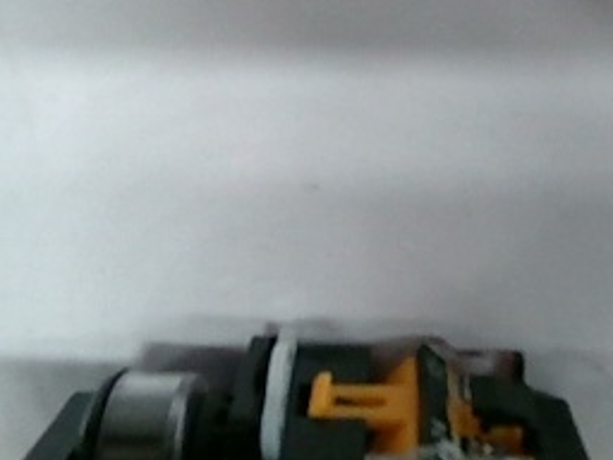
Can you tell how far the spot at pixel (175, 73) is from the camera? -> 14.0 cm
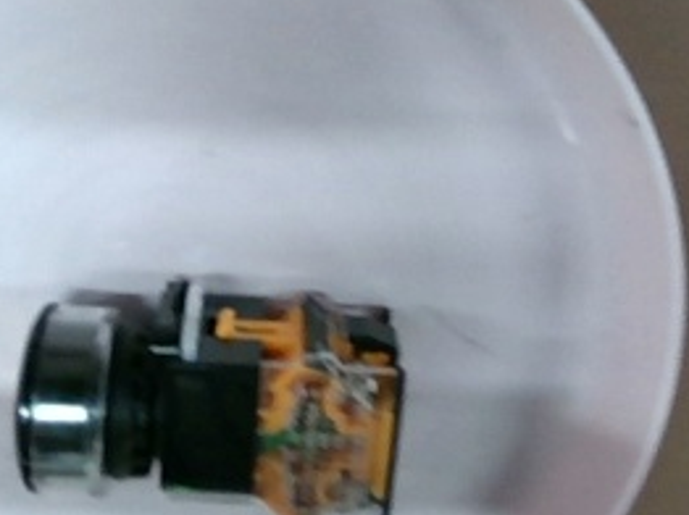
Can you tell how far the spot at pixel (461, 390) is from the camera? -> 20.6 cm
